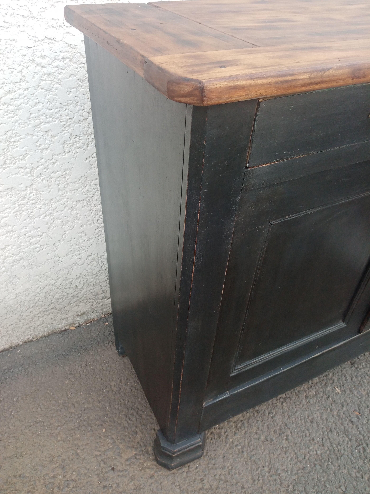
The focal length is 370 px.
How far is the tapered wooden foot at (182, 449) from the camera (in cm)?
101.5
